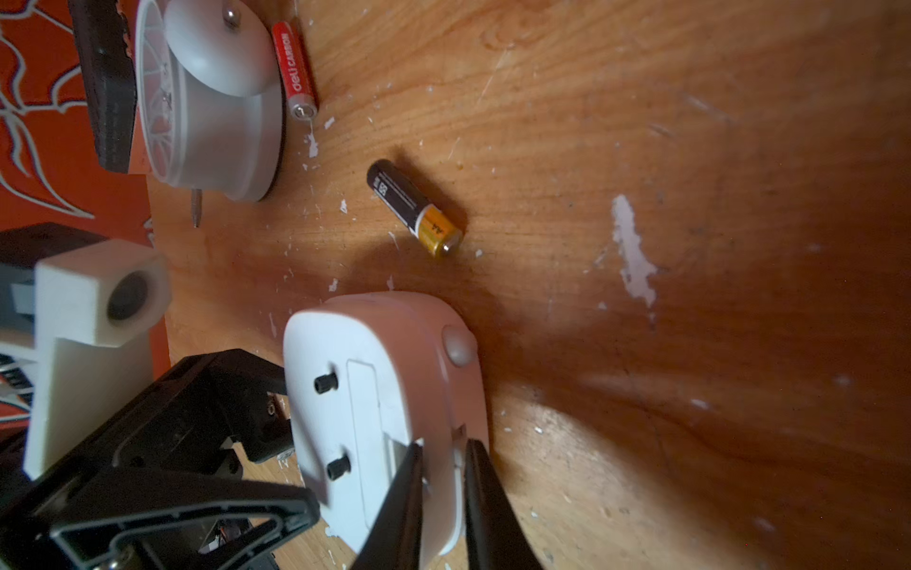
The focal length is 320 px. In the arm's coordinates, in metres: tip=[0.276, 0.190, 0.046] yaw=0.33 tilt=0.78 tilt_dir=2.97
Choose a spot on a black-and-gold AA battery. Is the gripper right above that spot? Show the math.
Black-and-gold AA battery: pixel (419, 214)
Where the gripper would land: (489, 427)
Gap right in the picture ~ -0.029 m
Gap up in the picture ~ 0.069 m
Picture right, in the arm's axes = (cos(yaw), sin(yaw)) = (cos(0.33), sin(0.33)) = (0.946, 0.324)
Picture up, in the arm's axes = (-sin(yaw), cos(yaw)) = (-0.324, 0.946)
Move = gap right * picture right + gap up * picture up = -0.029 * (0.946, 0.324) + 0.069 * (-0.324, 0.946) = (-0.050, 0.056) m
New position = tip + move = (0.276, 0.190) + (-0.050, 0.056) = (0.226, 0.246) m
Distance to move = sqrt((-0.050)**2 + 0.056**2) = 0.075 m
Lined up (within 0.02 m)? 0.075 >= 0.02, so no
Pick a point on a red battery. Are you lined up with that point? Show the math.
Red battery: pixel (295, 78)
Where the gripper would land: (489, 427)
Gap right in the picture ~ -0.123 m
Gap up in the picture ~ 0.139 m
Picture right, in the arm's axes = (cos(yaw), sin(yaw)) = (cos(0.33), sin(0.33)) = (0.946, 0.324)
Picture up, in the arm's axes = (-sin(yaw), cos(yaw)) = (-0.324, 0.946)
Move = gap right * picture right + gap up * picture up = -0.123 * (0.946, 0.324) + 0.139 * (-0.324, 0.946) = (-0.161, 0.092) m
New position = tip + move = (0.276, 0.190) + (-0.161, 0.092) = (0.115, 0.282) m
Distance to move = sqrt((-0.161)**2 + 0.092**2) = 0.185 m
Lined up (within 0.02 m)? 0.185 >= 0.02, so no
